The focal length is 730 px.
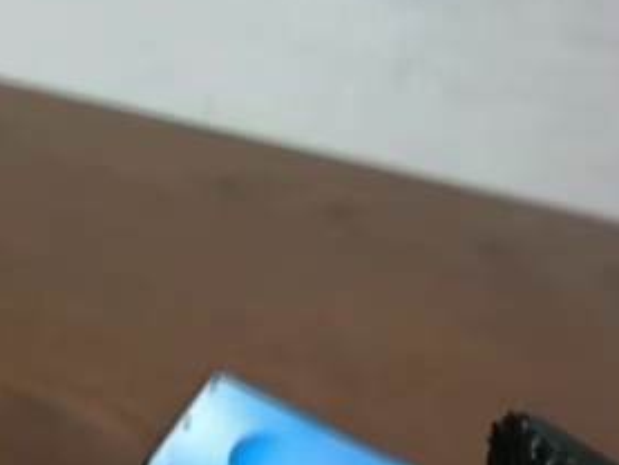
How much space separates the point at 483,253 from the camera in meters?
0.544

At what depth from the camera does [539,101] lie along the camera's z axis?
603mm

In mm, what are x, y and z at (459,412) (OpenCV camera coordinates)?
(73, 91, 393)

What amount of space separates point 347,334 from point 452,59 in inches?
10.47

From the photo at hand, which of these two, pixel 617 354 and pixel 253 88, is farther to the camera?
pixel 253 88

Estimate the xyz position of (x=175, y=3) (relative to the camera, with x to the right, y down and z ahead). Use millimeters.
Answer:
(-105, -179, 551)

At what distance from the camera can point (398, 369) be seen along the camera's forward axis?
40.7 cm

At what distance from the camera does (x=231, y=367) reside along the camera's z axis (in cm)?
37.1

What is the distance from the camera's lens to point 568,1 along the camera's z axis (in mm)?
566

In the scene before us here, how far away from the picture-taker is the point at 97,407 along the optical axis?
0.324 meters

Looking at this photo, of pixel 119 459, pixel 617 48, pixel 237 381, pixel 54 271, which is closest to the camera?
pixel 119 459

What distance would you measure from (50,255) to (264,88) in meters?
0.252

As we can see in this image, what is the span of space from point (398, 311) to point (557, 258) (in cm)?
17.1

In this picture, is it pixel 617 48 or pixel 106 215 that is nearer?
pixel 106 215

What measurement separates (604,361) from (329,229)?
18.3 centimetres

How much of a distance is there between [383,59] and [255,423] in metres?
0.340

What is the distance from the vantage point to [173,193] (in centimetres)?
50.1

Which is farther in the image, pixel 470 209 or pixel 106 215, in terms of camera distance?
pixel 470 209

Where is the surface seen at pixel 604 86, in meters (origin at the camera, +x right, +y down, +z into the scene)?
(0.222, -0.114, 0.599)

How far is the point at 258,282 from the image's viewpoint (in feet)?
1.443

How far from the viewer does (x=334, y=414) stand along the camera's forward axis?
1.198 feet

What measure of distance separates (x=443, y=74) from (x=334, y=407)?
0.317m

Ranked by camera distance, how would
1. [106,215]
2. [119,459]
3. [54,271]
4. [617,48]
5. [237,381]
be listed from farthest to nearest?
[617,48], [106,215], [54,271], [237,381], [119,459]
